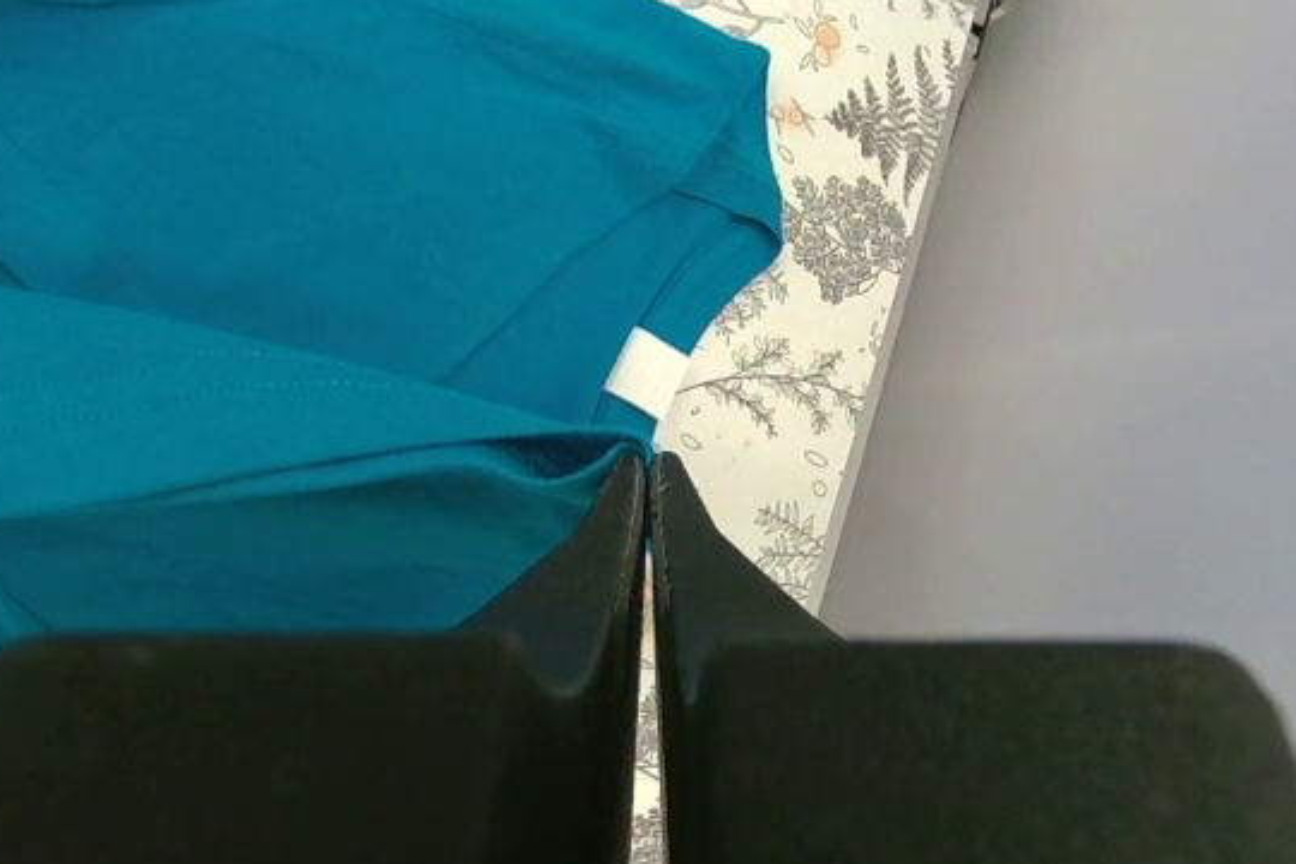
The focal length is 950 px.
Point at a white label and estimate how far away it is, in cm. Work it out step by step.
Pixel: (646, 373)
Edges: (619, 357), (678, 390)
Size in pixels = sqrt((678 - 619)**2 + (390 - 357)**2) = 68 px
Physical size ~ 2.4 cm
Depth = focal length * physical size / size in pixels = 950 * 2.4 / 68 = 33.5 cm
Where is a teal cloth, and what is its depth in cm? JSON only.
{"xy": [301, 188], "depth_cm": 27.6}
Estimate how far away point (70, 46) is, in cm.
25.0
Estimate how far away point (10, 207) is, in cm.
23.9
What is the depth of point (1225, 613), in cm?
25.8
